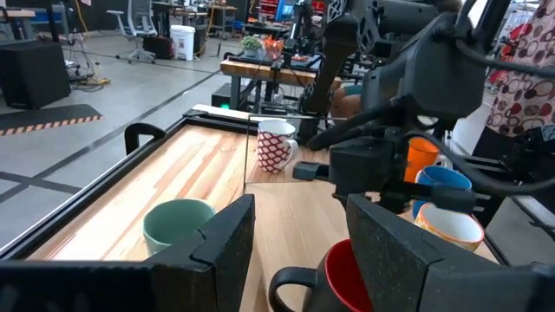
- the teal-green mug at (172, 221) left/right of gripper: left
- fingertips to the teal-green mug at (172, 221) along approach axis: 9.2 inches
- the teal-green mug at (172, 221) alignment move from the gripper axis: 6.2 inches to the left, 6.2 inches down
